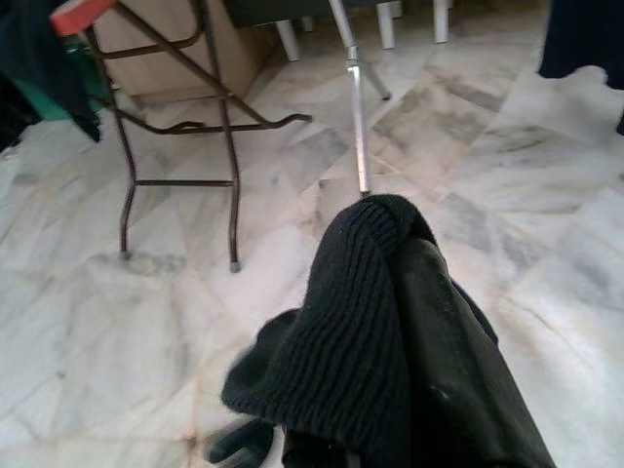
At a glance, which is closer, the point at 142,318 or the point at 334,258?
the point at 334,258

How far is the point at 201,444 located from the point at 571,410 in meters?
0.684

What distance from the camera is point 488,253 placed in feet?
2.804

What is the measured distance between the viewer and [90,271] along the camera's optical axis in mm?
1200

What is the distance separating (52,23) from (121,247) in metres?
0.859

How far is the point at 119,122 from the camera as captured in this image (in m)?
1.115

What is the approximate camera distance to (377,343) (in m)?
0.060

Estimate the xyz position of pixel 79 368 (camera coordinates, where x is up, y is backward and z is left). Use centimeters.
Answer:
(-35.2, -99.8, 58.3)

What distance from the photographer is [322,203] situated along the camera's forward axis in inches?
42.43

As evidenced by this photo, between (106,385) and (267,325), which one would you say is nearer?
(267,325)

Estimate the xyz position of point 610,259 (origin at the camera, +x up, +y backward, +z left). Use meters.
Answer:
(-0.061, -0.778, -0.598)

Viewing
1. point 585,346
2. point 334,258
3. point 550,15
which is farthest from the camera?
point 550,15

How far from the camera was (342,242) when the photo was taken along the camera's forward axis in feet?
0.229

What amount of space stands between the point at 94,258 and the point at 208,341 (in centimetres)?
55.4

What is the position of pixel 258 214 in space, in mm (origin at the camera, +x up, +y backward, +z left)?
(44, -1123, 145)

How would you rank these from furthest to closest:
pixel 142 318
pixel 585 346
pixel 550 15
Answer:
pixel 142 318 > pixel 550 15 > pixel 585 346

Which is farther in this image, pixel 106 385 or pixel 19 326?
pixel 19 326

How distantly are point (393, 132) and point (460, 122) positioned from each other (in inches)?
7.45

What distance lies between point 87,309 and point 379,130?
99.4 cm

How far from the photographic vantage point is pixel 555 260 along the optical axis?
0.806 metres

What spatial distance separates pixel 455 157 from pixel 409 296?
1.062m

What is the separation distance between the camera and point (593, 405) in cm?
64.6

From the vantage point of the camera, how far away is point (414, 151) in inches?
43.21
